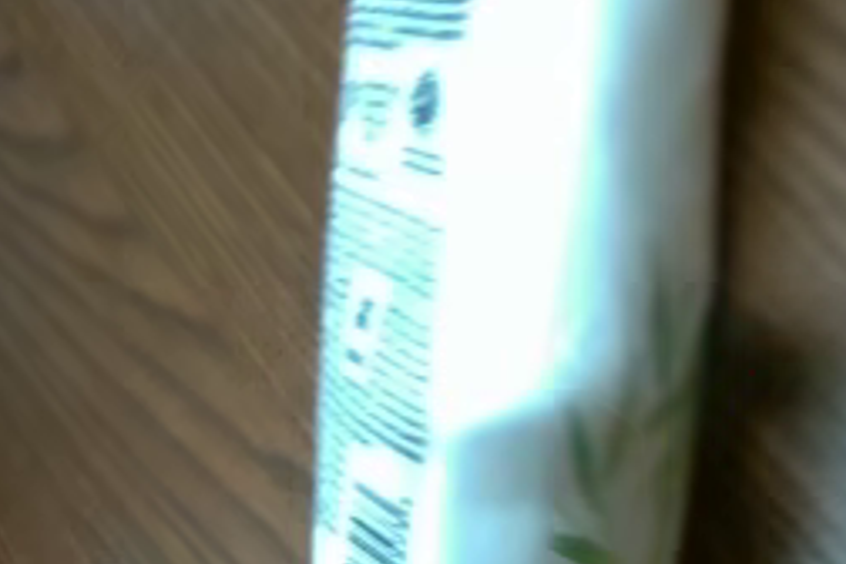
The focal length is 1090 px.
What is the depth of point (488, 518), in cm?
12.8
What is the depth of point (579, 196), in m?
0.118
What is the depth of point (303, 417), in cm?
21.5
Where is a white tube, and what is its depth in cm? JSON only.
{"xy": [528, 112], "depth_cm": 11.8}
